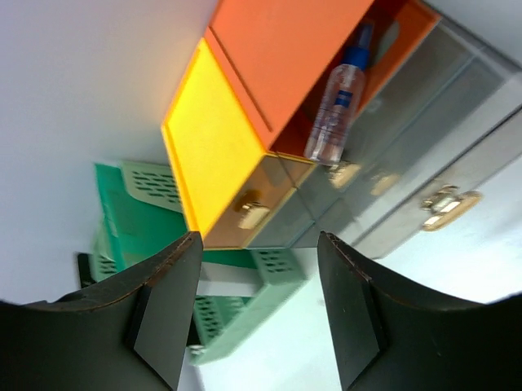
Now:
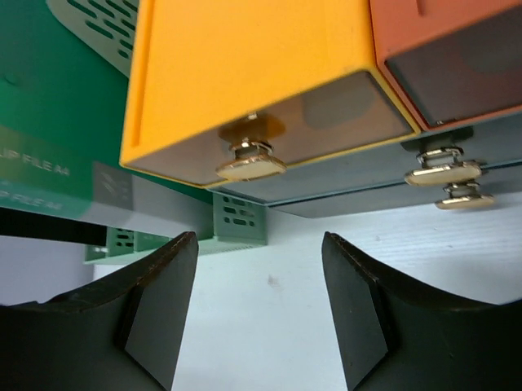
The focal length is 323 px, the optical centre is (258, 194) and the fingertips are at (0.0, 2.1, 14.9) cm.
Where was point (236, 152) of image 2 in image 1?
[244, 212]
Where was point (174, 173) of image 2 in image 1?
[222, 242]
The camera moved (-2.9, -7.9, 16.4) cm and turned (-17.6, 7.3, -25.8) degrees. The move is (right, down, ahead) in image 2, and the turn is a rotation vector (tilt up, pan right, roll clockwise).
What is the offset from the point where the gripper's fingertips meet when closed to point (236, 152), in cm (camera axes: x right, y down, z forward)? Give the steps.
Match in image 1: (244, 212)
Lens distortion: small
Corrected for the turn = (244, 212) rotated by (17.6, -7.3, 25.8) degrees = (218, 96)
Parallax in y = 96 - 152 = -56 px
Pixels from centre = 96 - 194 = -98 px
Depth = (focal length * move down - pixels from centre * move ahead) / parallax = (323 * (-7.9) - (-98) * 16.4) / (-56) = (-2551.7 - (-1607.2)) / (-56) = -944.5 / (-56) = 16.9 cm
Right of the camera = (x - centre x) * depth / focal length = (236 - 258) * 16.9 / 323 = -1.2 cm
Down from the camera = (y - centre y) * depth / focal length = (152 - 194) * 16.9 / 323 = -2.2 cm
From the fingertips = (right, down, depth) - fingertips = (-1.2, -2.2, 16.9) - (0.0, 2.1, 14.9) = (-1.2, -4.3, 2.0) cm
Between the fingers? no
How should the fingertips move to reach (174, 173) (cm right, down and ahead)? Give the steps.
Match in image 1: (222, 242)
Lens distortion: small
Corrected for the turn = (222, 242) rotated by (17.6, -7.3, 25.8) degrees = (185, 114)
Parallax in y = 114 - 173 = -59 px
Pixels from centre = 114 - 194 = -80 px
Depth = (focal length * move down - pixels from centre * move ahead) / parallax = (323 * (-7.9) - (-80) * 16.4) / (-59) = (-2551.7 - (-1312)) / (-59) = -1239.7 / (-59) = 21.0 cm
Right of the camera = (x - centre x) * depth / focal length = (174 - 258) * 21.0 / 323 = -5.5 cm
Down from the camera = (y - centre y) * depth / focal length = (173 - 194) * 21.0 / 323 = -1.4 cm
From the fingertips = (right, down, depth) - fingertips = (-5.5, -1.4, 21.0) - (0.0, 2.1, 14.9) = (-5.5, -3.5, 6.1) cm
Between the fingers? no
